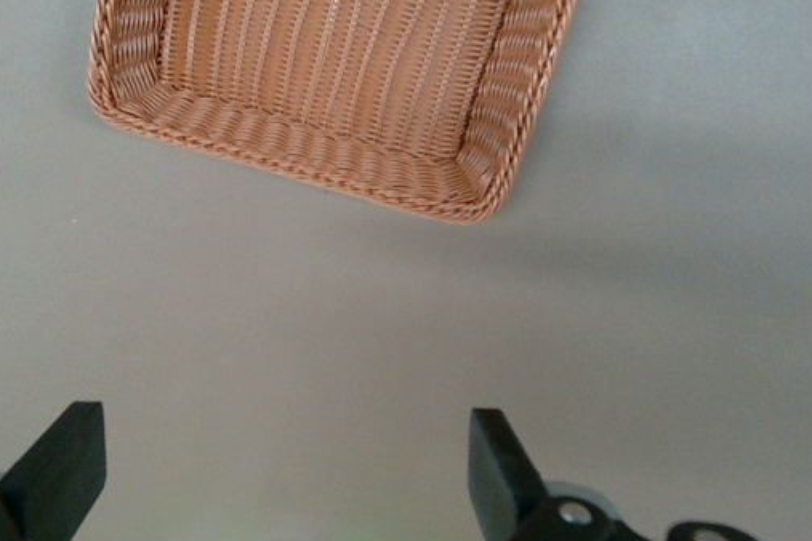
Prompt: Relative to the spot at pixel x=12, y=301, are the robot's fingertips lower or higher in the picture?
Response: lower

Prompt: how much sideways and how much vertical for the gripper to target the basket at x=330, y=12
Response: 1.3cm right, 19.4cm up

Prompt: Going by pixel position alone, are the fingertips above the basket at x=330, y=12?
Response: no

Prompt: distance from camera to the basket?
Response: 52.0cm

